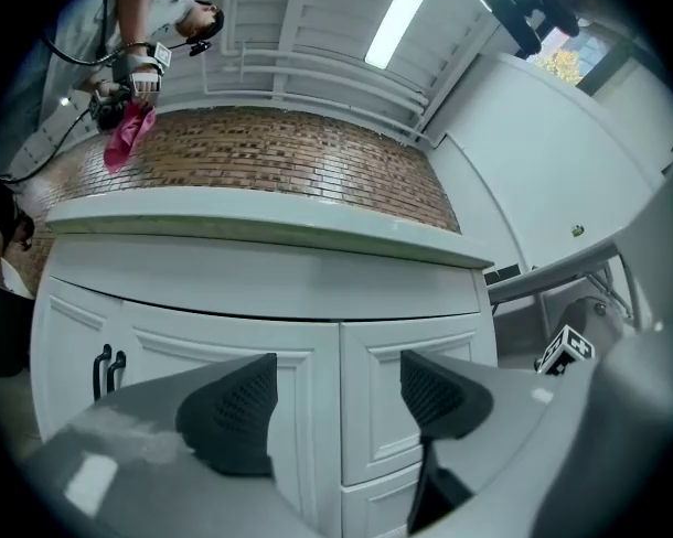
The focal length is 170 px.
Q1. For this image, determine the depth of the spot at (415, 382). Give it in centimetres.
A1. 7.1 centimetres

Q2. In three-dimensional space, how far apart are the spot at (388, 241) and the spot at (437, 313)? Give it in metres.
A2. 0.141 metres

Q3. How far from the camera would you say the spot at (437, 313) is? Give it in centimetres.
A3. 23.5 centimetres

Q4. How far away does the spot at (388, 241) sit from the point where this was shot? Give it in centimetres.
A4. 21.0 centimetres

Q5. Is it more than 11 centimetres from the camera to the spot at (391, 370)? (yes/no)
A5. yes

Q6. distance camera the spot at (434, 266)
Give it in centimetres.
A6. 26.6 centimetres

